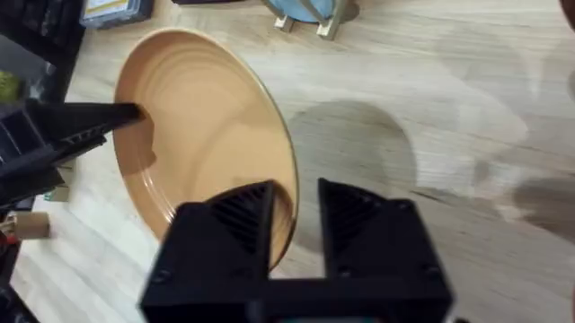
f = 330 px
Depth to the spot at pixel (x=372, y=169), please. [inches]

13.7 in

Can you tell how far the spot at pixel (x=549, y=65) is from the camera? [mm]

281 mm

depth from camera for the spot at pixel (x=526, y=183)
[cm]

27.6 cm

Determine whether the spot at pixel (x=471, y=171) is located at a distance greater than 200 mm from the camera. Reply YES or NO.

YES

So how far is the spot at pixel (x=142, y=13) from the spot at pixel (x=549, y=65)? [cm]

61.9 cm

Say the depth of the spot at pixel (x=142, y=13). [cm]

60.3 cm

